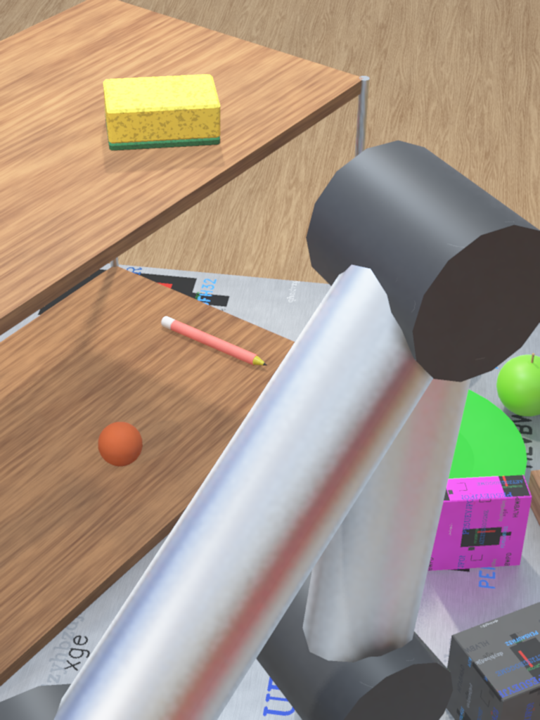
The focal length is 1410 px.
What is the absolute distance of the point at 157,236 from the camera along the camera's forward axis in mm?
2739

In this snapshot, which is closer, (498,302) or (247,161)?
(498,302)

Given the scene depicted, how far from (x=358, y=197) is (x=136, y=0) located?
10.178 ft

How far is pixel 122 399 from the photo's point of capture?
1.339 metres

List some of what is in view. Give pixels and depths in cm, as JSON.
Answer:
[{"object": "ball", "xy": [120, 444], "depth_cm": 123.6}, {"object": "sponge", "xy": [162, 112], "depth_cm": 108.1}]

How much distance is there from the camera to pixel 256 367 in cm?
138.3

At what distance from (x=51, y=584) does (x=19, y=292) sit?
0.308m

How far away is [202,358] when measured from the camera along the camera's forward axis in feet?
4.571

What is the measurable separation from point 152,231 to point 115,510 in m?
0.299

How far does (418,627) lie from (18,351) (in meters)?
0.506

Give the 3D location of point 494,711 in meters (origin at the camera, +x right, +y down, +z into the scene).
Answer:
(0.159, 0.248, 0.993)

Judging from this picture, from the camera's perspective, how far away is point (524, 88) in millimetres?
3286

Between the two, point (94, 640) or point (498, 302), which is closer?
point (498, 302)

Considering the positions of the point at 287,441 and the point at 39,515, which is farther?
the point at 39,515

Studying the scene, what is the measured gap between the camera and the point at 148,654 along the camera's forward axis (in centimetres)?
65.0

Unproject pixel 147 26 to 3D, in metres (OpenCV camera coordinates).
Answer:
(-0.112, -0.304, 1.284)

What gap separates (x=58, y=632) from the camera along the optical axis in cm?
111.9

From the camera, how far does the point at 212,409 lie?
1.329 metres
